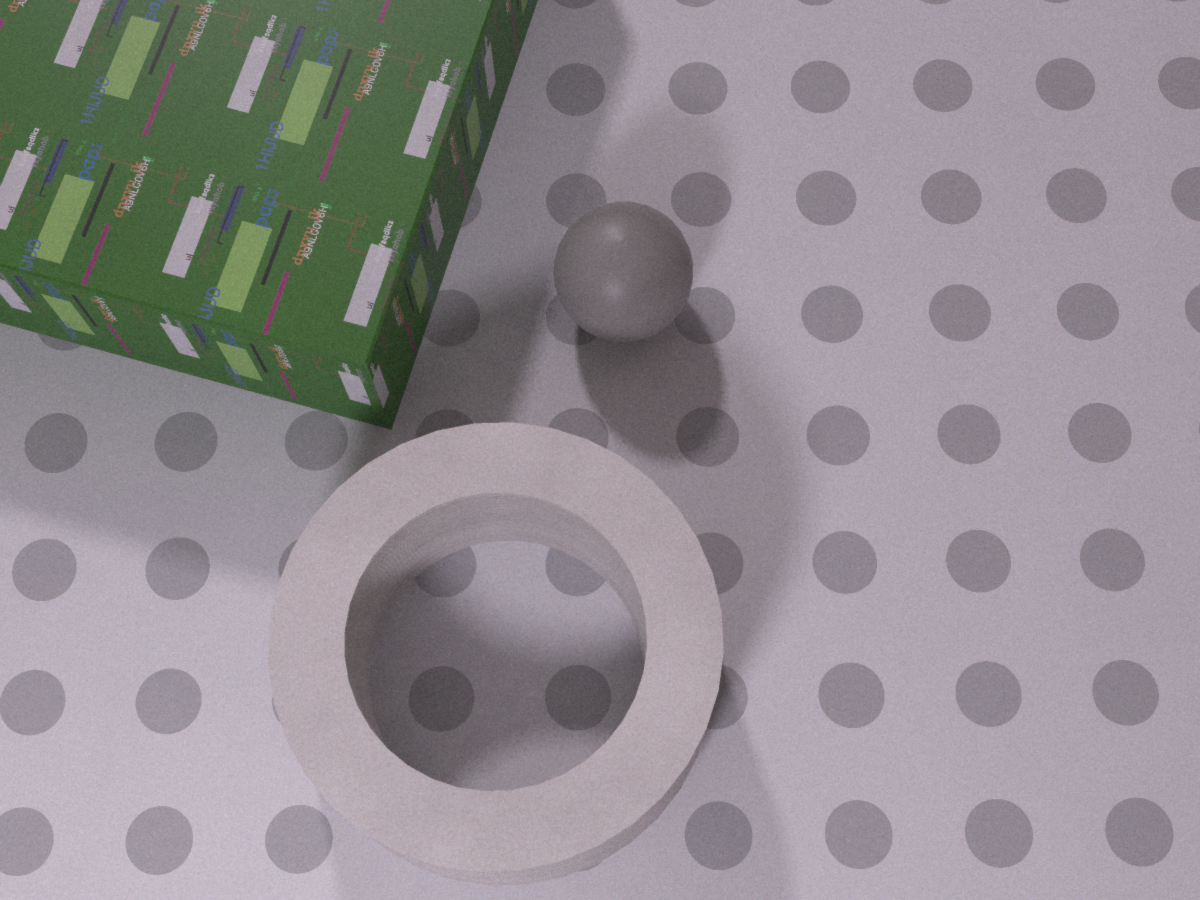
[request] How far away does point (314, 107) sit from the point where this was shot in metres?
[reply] I'd say 0.484 metres.
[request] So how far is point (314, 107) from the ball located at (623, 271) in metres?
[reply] That's roughly 0.095 metres.
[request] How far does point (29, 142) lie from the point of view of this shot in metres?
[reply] Depth: 0.481 metres.
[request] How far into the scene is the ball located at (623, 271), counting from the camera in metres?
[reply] Roughly 0.485 metres.
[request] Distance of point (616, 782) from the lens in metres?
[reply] That's 0.433 metres.
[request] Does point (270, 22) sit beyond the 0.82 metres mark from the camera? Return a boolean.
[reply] false
